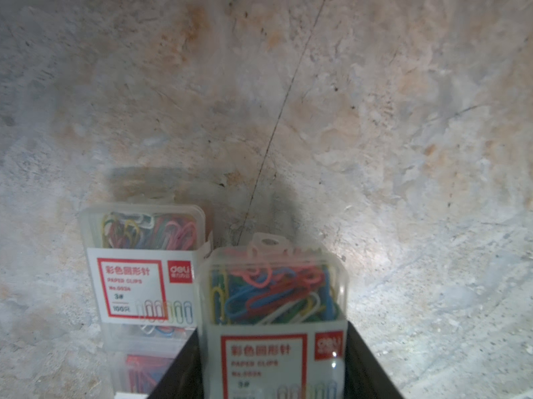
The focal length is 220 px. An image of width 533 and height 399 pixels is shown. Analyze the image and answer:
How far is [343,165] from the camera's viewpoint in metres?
0.110

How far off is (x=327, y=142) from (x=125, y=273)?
107 mm

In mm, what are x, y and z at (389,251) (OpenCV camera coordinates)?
(67, 27, 119)

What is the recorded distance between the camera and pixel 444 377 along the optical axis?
13.3 centimetres

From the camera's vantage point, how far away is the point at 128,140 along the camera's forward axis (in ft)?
0.369

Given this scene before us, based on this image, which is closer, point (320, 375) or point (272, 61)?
point (320, 375)

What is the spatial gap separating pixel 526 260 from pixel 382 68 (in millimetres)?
124

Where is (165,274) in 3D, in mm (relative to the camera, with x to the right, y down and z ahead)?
(-44, 31, 98)

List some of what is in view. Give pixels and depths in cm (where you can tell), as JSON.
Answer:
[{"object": "table", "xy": [408, 138], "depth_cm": 10.5}, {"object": "clip box", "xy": [275, 294]}]

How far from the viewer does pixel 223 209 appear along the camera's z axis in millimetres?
118

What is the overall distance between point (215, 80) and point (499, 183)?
14.5cm

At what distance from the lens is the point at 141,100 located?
10.8 centimetres

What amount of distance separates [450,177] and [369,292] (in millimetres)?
70

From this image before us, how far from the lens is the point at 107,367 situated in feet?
0.486

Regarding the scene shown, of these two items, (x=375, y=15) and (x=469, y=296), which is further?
(x=469, y=296)

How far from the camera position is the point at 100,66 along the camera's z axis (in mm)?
105

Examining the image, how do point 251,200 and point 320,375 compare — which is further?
point 251,200

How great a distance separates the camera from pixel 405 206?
0.113 m
